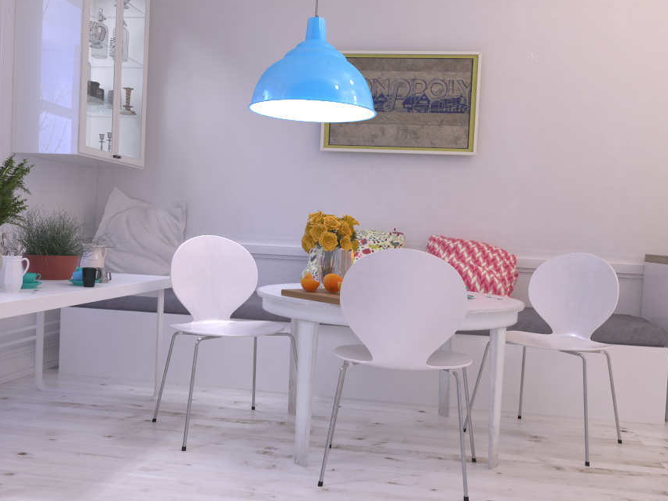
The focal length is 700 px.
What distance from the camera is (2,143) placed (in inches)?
147

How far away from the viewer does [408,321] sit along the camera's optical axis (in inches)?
91.9

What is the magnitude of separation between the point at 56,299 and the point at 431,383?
77.8 inches

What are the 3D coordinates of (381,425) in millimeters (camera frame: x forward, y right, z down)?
(3220, 219, 812)

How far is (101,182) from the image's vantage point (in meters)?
4.72

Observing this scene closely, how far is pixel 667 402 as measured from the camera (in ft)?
11.7

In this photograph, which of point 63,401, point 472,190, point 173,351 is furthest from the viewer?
point 472,190

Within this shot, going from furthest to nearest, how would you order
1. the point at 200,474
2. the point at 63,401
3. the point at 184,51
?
the point at 184,51, the point at 63,401, the point at 200,474

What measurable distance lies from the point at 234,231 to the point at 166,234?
0.44 metres

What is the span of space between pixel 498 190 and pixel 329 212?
1071 millimetres

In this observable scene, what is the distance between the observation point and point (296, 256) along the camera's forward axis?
4501 mm

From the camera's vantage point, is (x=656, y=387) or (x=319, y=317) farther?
(x=656, y=387)

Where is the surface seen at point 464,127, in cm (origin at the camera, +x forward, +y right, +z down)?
(427, 80, -75)

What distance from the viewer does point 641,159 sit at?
13.7 ft

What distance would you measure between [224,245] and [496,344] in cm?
136

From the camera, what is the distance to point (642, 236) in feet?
13.7

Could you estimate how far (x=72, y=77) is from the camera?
3.73 meters

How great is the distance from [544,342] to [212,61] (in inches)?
110

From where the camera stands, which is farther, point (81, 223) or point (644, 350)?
point (81, 223)

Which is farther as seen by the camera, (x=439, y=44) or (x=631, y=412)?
(x=439, y=44)

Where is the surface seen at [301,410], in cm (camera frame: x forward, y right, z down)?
(261, -12, 60)

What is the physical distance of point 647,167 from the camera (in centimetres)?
416

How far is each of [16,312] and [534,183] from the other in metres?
3.09
